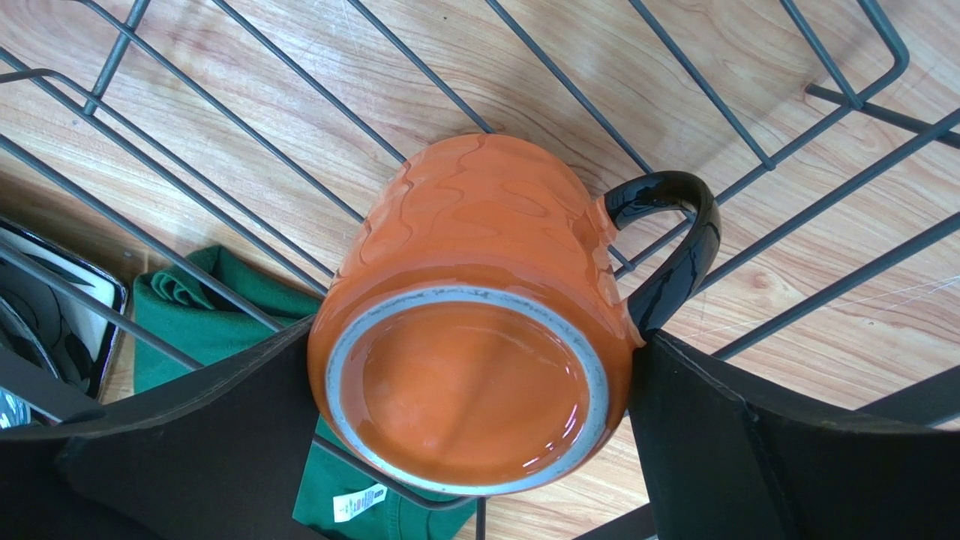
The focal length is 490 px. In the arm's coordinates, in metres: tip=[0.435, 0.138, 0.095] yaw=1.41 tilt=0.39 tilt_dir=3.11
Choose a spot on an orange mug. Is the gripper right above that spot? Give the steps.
Orange mug: pixel (478, 334)
Going straight down, the gripper lands at: (471, 323)
Offset right in the picture: about 0.004 m
Offset up in the picture: about 0.022 m (measured parallel to the ground, though from here the point appears below the landing spot)
Picture right, in the arm's axes = (cos(yaw), sin(yaw)) = (cos(1.41), sin(1.41)) = (0.160, 0.987)
Picture up, in the arm's axes = (-sin(yaw), cos(yaw)) = (-0.987, 0.160)
Move = offset right * picture right + offset up * picture up = 0.004 * (0.160, 0.987) + 0.022 * (-0.987, 0.160) = (-0.021, 0.007) m
Target = tip + move = (0.435, 0.138) + (-0.021, 0.007) = (0.414, 0.145) m
Length of the move = sqrt((-0.021)^2 + 0.007^2) = 0.022 m
Lined up (within 0.02 m)? 0.022 >= 0.02, so no
